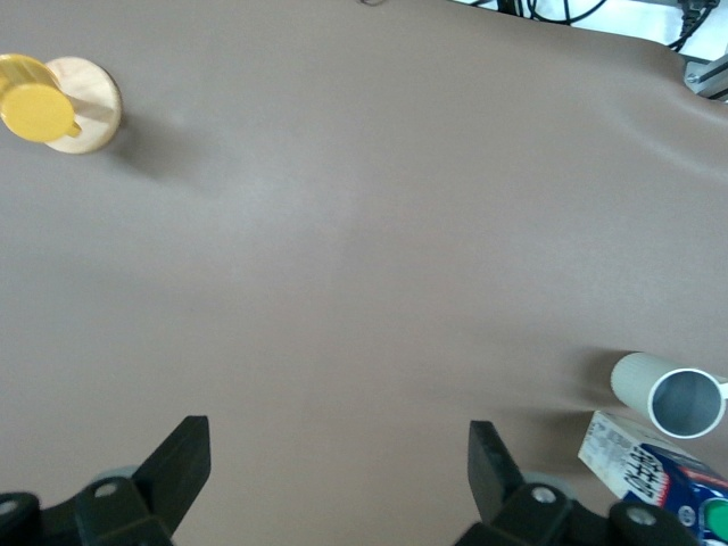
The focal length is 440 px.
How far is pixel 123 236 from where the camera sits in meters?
0.625

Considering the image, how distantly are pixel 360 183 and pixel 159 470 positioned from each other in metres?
0.520

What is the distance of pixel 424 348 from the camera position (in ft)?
1.999

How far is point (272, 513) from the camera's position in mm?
636

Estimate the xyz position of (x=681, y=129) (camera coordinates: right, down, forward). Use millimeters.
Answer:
(413, -195, 573)

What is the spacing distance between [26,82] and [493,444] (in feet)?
1.894

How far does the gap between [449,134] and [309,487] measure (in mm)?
531

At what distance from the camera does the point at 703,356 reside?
1.931 feet

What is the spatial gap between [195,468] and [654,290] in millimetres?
630

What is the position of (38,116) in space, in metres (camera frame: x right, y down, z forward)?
(-0.356, -0.174, 0.472)

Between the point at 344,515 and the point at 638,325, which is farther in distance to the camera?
the point at 344,515

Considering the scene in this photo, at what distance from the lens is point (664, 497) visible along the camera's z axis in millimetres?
441

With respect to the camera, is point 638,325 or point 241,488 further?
point 241,488

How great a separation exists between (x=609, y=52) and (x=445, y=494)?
2.092 feet

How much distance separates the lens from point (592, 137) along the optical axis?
22.86 inches

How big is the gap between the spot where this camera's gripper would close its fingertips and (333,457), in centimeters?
50.2

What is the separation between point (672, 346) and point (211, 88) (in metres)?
0.722

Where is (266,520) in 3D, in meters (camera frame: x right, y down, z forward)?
(-0.147, 0.353, 0.637)

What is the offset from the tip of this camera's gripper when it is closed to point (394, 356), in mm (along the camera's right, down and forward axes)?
(47, 47, 448)

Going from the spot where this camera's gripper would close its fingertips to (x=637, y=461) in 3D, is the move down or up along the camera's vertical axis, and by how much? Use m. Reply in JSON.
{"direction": "down", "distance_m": 0.144}

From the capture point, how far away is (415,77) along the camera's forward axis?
589 millimetres

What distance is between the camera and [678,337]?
0.589 metres

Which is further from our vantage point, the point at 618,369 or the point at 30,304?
the point at 30,304

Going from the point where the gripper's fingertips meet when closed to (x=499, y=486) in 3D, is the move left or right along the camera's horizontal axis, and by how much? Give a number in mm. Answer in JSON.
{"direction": "right", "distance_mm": 45}

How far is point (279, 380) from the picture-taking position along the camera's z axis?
0.624 meters
